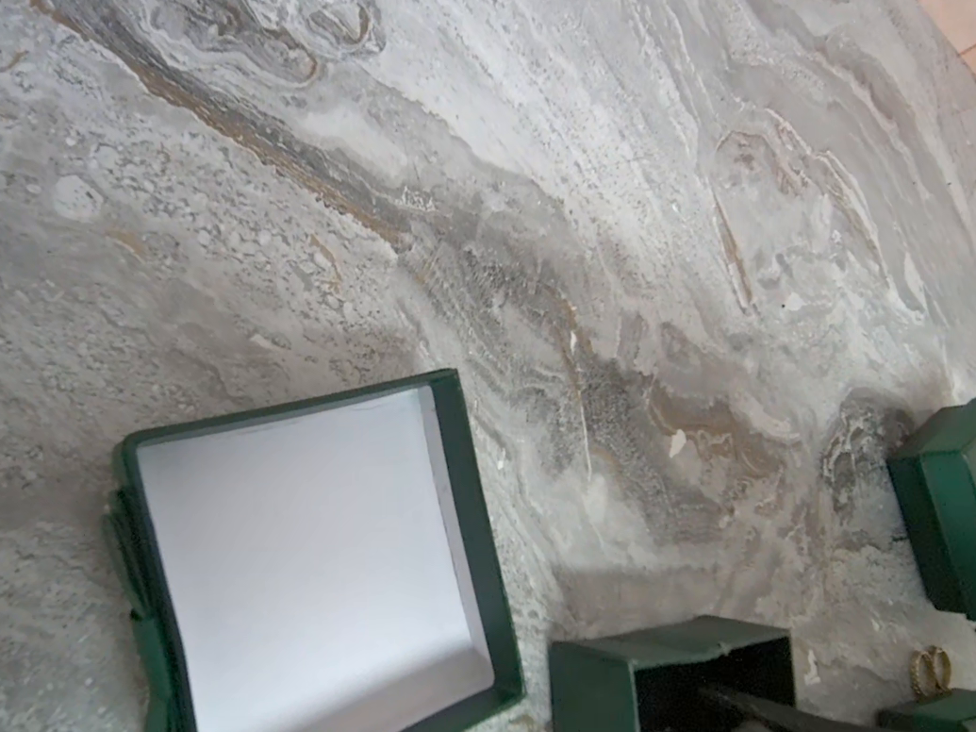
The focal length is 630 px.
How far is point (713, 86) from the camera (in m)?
0.292
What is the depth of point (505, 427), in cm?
20.3
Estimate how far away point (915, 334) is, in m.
0.365
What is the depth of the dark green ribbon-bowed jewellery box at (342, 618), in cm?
15.7
